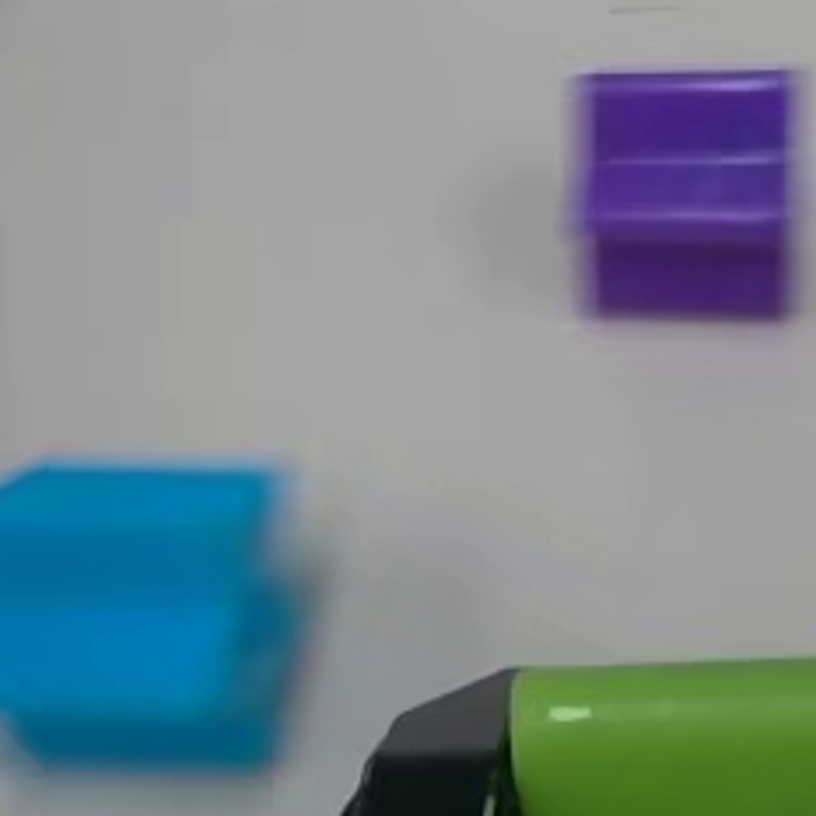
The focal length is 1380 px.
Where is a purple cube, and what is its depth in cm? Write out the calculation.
Location: (691, 173)
Edge pixels: (684, 75), (684, 316)
Size in pixels = 316 − 75 = 241 px
Physical size ≈ 3.5 cm
Depth = focal length × physical size / size in pixels = 1380 × 3.5 / 241 = 20.0 cm
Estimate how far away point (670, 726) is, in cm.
7.6
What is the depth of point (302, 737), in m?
0.163
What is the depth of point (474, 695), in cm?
8.1
